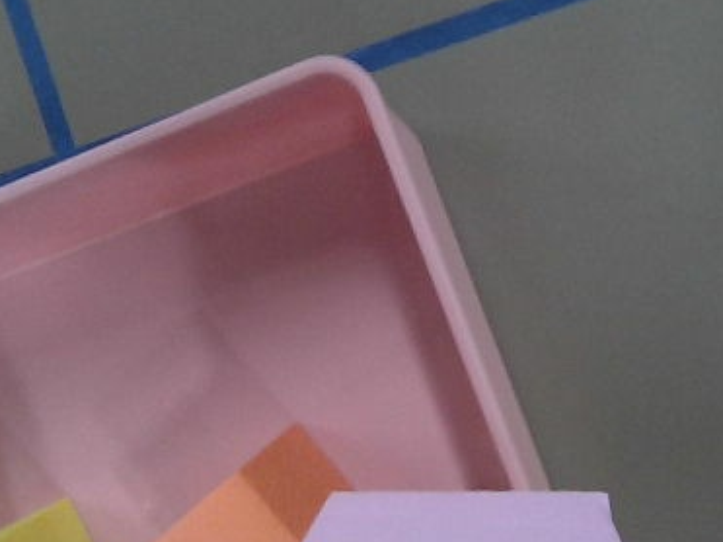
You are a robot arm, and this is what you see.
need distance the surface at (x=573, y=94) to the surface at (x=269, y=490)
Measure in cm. ~17.2cm
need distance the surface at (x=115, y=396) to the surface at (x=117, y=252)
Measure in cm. ~5.8cm
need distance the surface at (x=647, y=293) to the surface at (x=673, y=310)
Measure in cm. ~1.1cm
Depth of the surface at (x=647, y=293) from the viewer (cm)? ~31.6cm
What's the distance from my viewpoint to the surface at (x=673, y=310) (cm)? ~31.4cm
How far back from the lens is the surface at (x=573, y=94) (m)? ~0.315m
